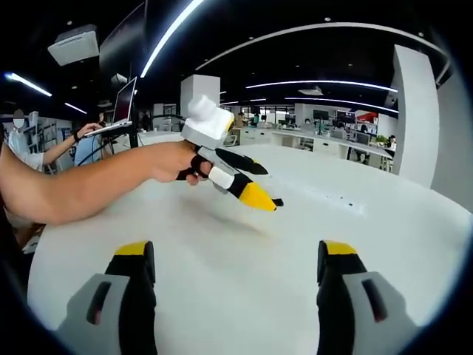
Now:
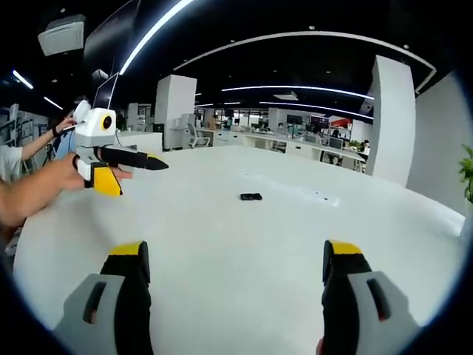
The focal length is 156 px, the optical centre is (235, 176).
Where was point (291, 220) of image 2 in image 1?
[311, 227]
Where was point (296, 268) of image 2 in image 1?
[308, 281]
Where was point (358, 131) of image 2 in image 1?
[384, 125]
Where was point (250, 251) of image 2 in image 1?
[264, 260]
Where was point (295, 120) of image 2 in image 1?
[322, 116]
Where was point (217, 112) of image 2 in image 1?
[244, 109]
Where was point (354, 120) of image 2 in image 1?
[380, 114]
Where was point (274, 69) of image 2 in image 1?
[296, 65]
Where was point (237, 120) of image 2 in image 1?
[264, 117]
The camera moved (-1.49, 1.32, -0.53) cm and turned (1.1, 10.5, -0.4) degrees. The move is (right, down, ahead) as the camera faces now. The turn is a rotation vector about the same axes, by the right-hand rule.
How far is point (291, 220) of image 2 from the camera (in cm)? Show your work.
In image 1: (311, 227)
Lens distortion: too large to triangulate
Depth: about 23.6 cm
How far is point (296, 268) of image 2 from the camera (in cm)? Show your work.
In image 1: (308, 281)
Lens distortion: too large to triangulate
Depth: about 14.1 cm
